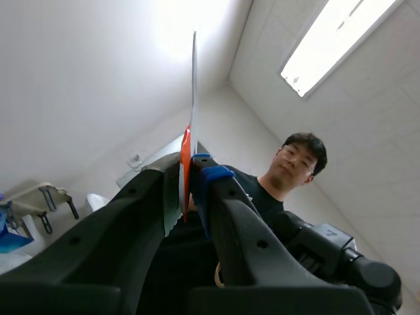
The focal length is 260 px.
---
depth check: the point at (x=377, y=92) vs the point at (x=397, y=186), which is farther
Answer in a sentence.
Given the point at (x=377, y=92) and the point at (x=397, y=186), the farther one from the lens is the point at (x=397, y=186).

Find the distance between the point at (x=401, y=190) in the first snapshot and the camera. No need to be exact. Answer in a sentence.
The distance between the camera and the point at (x=401, y=190) in the first snapshot comes out to 1.8 metres.

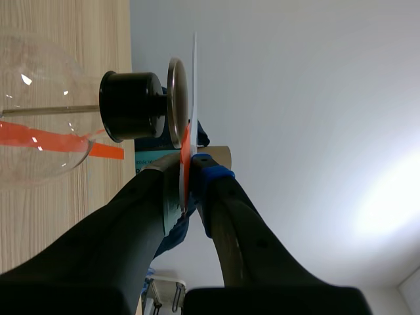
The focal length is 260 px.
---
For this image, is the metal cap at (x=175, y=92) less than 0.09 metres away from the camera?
No

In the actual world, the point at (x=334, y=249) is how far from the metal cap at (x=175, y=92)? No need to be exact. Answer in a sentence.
A string stretched from the point at (x=334, y=249) to the metal cap at (x=175, y=92) would measure 2.1 metres.

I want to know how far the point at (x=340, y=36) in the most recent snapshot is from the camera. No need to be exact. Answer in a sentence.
The camera is separated from the point at (x=340, y=36) in the most recent snapshot by 1.0 metres.

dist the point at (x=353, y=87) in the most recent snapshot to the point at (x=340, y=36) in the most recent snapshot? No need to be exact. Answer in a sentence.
As the crow flies, the point at (x=353, y=87) in the most recent snapshot to the point at (x=340, y=36) in the most recent snapshot is 0.2 metres.

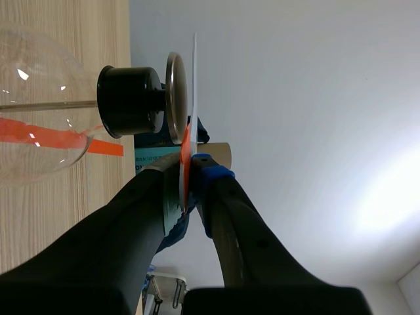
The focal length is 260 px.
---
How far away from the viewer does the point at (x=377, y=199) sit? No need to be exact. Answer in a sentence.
In camera coordinates, the point at (x=377, y=199) has a depth of 1.5 metres.

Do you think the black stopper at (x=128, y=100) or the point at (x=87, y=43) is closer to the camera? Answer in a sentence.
Of the black stopper at (x=128, y=100) and the point at (x=87, y=43), the shallower in depth is the black stopper at (x=128, y=100).

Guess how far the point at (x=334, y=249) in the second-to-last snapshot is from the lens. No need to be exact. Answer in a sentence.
Relative to the camera, the point at (x=334, y=249) in the second-to-last snapshot sits at a depth of 1.8 metres.

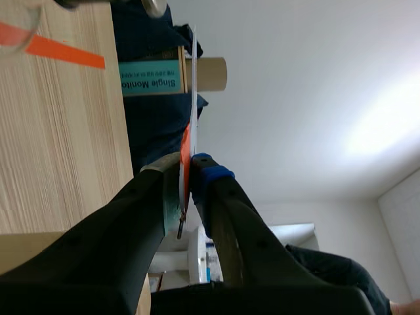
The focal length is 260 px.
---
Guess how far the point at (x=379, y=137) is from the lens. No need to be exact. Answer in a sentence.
The camera is separated from the point at (x=379, y=137) by 1.6 metres.

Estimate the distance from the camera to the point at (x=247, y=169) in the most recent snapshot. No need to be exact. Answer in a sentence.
The distance between the lens and the point at (x=247, y=169) in the most recent snapshot is 2.0 metres.

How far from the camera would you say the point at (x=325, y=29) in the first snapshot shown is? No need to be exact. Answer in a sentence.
Looking through the camera, the point at (x=325, y=29) in the first snapshot shown is about 1.5 metres away.

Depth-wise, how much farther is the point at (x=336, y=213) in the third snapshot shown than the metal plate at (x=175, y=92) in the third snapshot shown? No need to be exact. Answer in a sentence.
How much farther the point at (x=336, y=213) in the third snapshot shown is than the metal plate at (x=175, y=92) in the third snapshot shown from the camera: 1.5 metres.

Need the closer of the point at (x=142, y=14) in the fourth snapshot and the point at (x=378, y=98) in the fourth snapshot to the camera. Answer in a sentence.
Of the point at (x=142, y=14) in the fourth snapshot and the point at (x=378, y=98) in the fourth snapshot, nearest the camera position is the point at (x=142, y=14) in the fourth snapshot.

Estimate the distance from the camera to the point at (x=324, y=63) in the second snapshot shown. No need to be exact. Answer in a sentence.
From where the picture was taken, the point at (x=324, y=63) in the second snapshot shown is about 1.0 metres away.

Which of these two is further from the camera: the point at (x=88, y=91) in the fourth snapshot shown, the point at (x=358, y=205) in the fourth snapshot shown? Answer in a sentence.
Of the point at (x=88, y=91) in the fourth snapshot shown and the point at (x=358, y=205) in the fourth snapshot shown, the more remote from the camera is the point at (x=358, y=205) in the fourth snapshot shown.

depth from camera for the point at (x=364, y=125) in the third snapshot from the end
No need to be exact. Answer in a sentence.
The camera is separated from the point at (x=364, y=125) in the third snapshot from the end by 1.2 metres.

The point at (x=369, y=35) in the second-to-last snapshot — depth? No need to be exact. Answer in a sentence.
The z-distance from the camera to the point at (x=369, y=35) in the second-to-last snapshot is 1.0 metres.

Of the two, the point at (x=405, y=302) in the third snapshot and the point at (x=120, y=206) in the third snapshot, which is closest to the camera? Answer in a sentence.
Depth-wise, of the point at (x=405, y=302) in the third snapshot and the point at (x=120, y=206) in the third snapshot, the nearer is the point at (x=120, y=206) in the third snapshot.

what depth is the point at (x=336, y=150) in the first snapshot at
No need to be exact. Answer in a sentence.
The z-distance from the camera to the point at (x=336, y=150) in the first snapshot is 2.1 metres.

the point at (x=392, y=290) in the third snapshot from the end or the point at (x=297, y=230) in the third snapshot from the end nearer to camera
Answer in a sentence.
Out of the point at (x=392, y=290) in the third snapshot from the end and the point at (x=297, y=230) in the third snapshot from the end, closest to the camera is the point at (x=297, y=230) in the third snapshot from the end.

